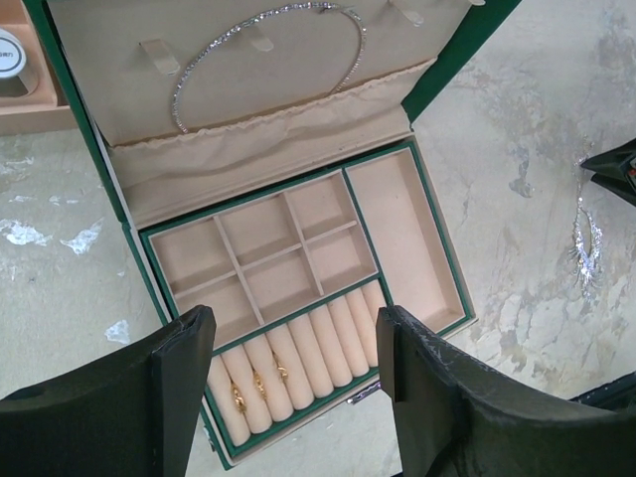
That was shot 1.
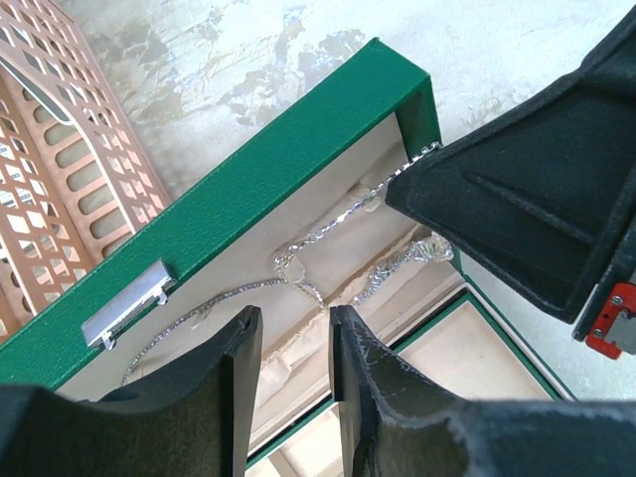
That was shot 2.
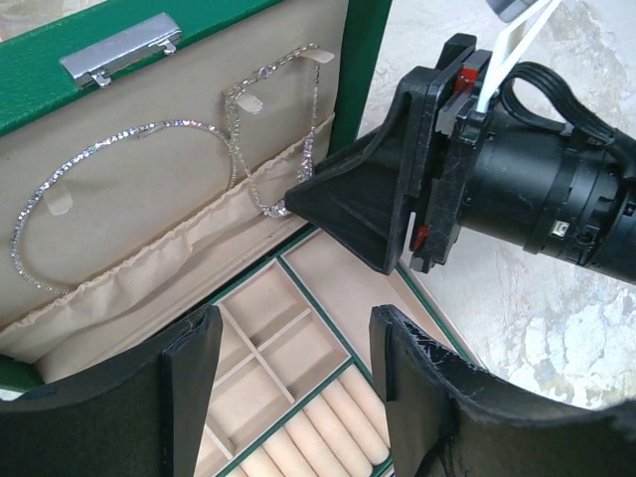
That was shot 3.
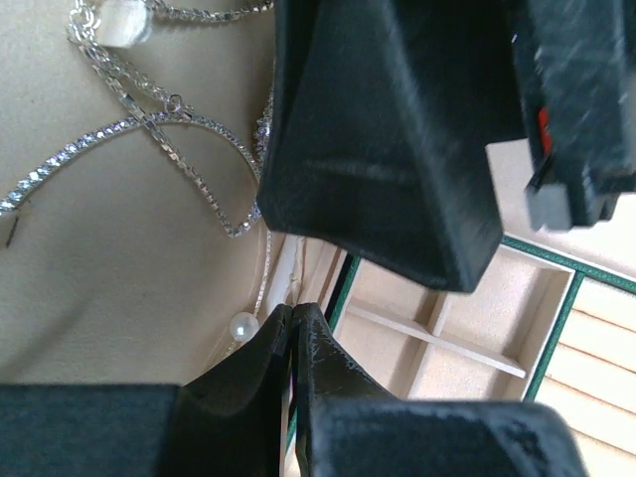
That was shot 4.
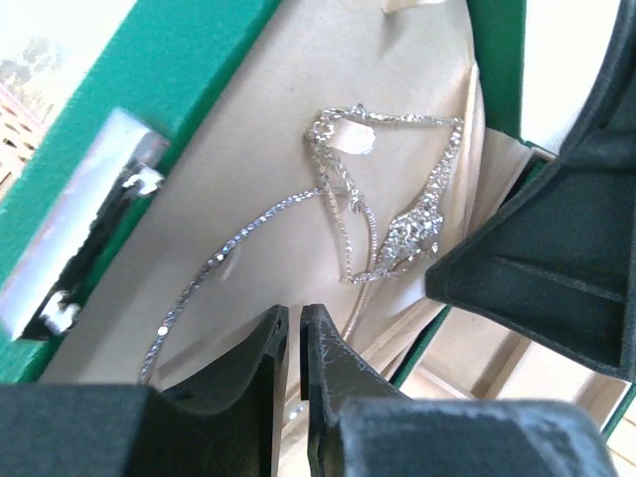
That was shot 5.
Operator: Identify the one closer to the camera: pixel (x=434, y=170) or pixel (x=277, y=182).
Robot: Pixel (x=277, y=182), I think.
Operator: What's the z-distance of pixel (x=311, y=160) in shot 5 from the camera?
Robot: It's about 11.7 cm away.
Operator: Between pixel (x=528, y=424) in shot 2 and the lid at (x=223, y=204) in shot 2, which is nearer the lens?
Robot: Looks like pixel (x=528, y=424) in shot 2.
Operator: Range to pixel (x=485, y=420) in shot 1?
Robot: About 6.1 cm from the camera.
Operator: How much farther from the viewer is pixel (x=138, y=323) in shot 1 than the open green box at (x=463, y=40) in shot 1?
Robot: 4.4 cm farther.
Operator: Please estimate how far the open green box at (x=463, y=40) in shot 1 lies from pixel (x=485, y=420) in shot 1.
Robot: My estimate is 26.3 cm.
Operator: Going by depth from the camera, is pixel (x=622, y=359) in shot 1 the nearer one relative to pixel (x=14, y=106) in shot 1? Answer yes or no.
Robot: No.
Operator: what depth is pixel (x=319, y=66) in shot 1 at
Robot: Its depth is about 23.3 cm.
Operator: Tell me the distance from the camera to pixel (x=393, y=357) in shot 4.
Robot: Somewhere near 18.2 cm.
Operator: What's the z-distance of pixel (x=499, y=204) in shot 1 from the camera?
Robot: 45.1 cm, roughly.
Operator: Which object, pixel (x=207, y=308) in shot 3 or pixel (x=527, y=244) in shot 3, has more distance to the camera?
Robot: I'd go with pixel (x=527, y=244) in shot 3.
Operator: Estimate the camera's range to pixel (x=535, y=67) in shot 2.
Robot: It's about 33.6 cm away.
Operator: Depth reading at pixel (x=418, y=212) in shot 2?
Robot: Depth: 15.3 cm.
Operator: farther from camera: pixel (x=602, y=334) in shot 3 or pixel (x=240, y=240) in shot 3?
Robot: Pixel (x=602, y=334) in shot 3 is further.
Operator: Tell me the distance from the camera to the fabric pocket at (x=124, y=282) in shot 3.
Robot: That's 22.2 cm.
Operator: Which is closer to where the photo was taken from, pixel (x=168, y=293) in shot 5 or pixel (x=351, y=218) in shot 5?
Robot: Going with pixel (x=168, y=293) in shot 5.
